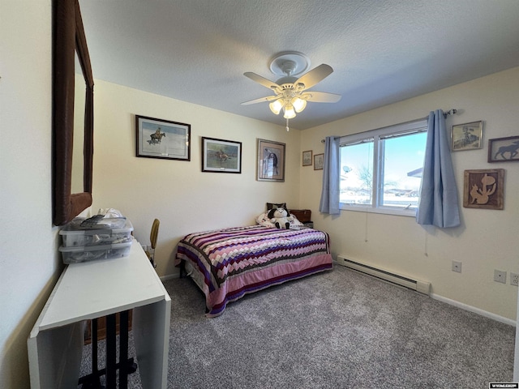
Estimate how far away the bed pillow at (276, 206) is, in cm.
374.9
